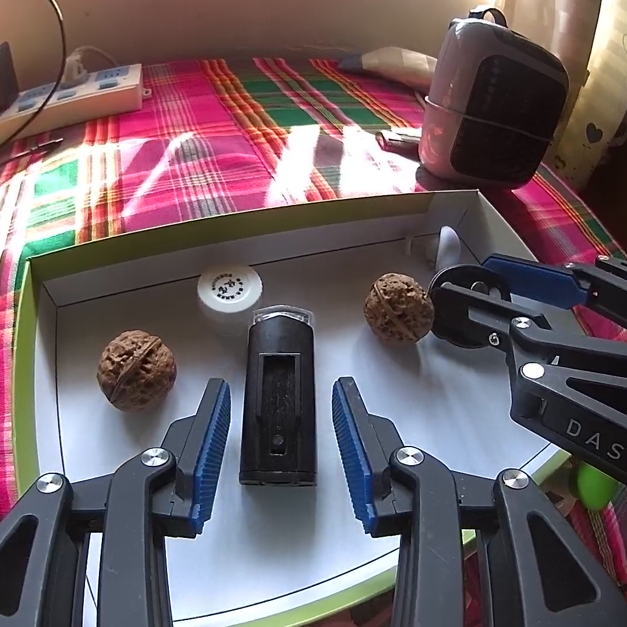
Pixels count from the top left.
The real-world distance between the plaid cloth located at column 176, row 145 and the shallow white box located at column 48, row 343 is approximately 0.166 meters.
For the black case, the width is 0.024 meters.
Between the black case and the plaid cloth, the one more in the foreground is the black case.
